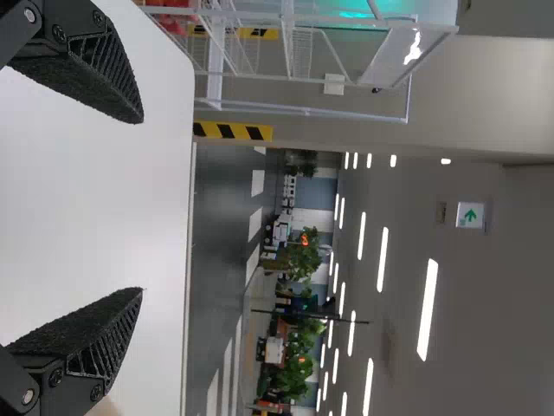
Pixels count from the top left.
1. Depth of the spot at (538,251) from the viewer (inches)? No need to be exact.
Approx. 94 inches.
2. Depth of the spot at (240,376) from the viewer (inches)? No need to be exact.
Approx. 264 inches.
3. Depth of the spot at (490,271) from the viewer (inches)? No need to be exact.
Approx. 116 inches.
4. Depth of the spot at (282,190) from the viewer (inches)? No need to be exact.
Approx. 430 inches.
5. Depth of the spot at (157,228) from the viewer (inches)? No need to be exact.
Approx. 21 inches.
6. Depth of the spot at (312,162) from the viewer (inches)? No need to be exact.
Approx. 421 inches.
